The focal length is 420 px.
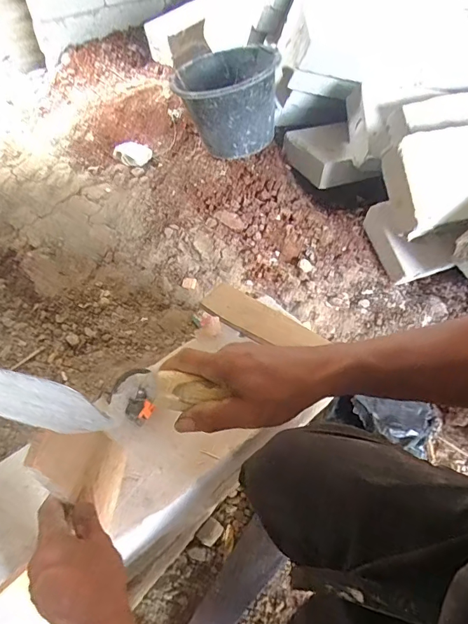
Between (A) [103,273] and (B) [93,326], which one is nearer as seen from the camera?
(B) [93,326]

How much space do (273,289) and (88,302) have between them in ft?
1.51

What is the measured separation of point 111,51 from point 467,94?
4.832 feet

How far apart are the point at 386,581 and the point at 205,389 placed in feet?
0.92

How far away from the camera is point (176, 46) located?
5.542 ft

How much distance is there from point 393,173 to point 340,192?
0.28 metres

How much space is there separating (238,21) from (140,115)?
1.379 feet

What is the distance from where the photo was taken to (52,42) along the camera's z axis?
1802 millimetres

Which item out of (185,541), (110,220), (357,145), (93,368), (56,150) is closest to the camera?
(185,541)

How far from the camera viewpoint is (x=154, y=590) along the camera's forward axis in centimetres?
66.2

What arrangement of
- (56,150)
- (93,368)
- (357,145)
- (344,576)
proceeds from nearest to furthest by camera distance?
(344,576), (93,368), (357,145), (56,150)

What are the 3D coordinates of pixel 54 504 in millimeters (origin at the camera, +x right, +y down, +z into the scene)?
(-159, 171, 372)

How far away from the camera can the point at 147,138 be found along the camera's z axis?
1.37 metres

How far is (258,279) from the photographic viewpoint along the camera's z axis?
1.04m

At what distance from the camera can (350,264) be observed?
1039 millimetres

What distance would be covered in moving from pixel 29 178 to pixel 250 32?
2.675 ft

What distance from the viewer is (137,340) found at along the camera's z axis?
0.98m

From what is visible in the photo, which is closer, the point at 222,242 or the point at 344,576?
the point at 344,576

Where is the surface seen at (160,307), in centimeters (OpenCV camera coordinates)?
(-18.1, -1.0, 103.3)

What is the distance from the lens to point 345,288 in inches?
40.30

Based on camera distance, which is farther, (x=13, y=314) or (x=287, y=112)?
(x=287, y=112)

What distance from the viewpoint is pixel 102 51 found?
1.80m

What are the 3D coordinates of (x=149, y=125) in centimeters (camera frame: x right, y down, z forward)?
(-27.9, -61.3, 137.8)
